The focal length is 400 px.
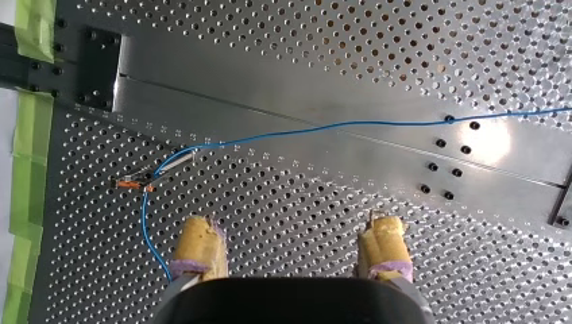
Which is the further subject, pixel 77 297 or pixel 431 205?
pixel 77 297

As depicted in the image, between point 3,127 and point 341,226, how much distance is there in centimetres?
48.2

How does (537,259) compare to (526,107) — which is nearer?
(526,107)

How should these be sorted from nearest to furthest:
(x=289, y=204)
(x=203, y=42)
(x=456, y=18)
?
(x=456, y=18) < (x=203, y=42) < (x=289, y=204)

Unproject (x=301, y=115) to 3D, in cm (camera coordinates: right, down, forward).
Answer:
(1.7, -7.3, 51.1)

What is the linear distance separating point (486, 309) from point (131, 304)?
49.7 centimetres

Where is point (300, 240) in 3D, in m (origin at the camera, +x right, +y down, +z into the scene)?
(0.017, 0.091, 0.549)

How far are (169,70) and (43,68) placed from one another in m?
0.169

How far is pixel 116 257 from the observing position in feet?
1.921

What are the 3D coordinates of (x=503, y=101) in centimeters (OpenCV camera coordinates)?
(25.5, -8.4, 48.1)

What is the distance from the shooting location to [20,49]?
1.740 ft

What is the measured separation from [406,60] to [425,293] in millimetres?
305

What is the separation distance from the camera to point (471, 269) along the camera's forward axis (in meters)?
0.532

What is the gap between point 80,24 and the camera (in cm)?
51.5

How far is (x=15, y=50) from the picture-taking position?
1.751ft

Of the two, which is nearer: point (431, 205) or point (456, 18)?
point (456, 18)

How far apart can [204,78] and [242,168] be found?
0.123m

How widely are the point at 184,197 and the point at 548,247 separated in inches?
18.79

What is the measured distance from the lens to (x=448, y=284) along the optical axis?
1.771 feet

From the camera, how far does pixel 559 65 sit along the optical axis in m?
0.465

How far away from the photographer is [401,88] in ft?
1.607

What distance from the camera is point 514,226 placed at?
20.19 inches

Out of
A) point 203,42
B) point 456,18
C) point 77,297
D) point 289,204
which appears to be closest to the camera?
point 456,18
